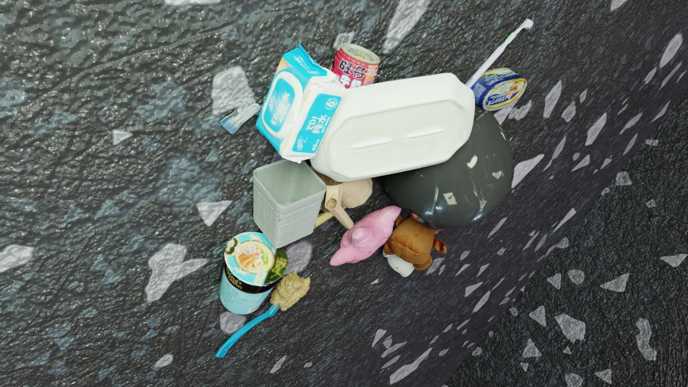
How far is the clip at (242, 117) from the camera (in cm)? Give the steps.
Edges: (223, 127), (255, 100)
Real span: about 5.7 cm
Span in the image = sqrt((255 - 223)^2 + (127 - 100)^2) = 42 px
Focal length: about 490 px
Distance from the camera = focal length * real span / span in the image = 490 * 5.7 / 42 = 66.5 cm
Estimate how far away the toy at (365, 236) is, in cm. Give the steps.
Edges: (333, 266), (399, 207)
Real span: about 19.1 cm
Span in the image = sqrt((399 - 333)^2 + (266 - 207)^2) = 89 px
Distance from the camera = focal length * real span / span in the image = 490 * 19.1 / 89 = 105.2 cm
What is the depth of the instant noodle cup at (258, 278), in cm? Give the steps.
Edges: (250, 231), (250, 313)
Real span: about 14.3 cm
Span in the image = 313 - 231 = 82 px
Distance from the camera = focal length * real span / span in the image = 490 * 14.3 / 82 = 85.5 cm
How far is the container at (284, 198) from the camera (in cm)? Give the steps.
Edges: (284, 159), (284, 246)
Real span: about 14.1 cm
Span in the image = 246 - 159 = 87 px
Distance from the camera = focal length * real span / span in the image = 490 * 14.1 / 87 = 79.4 cm
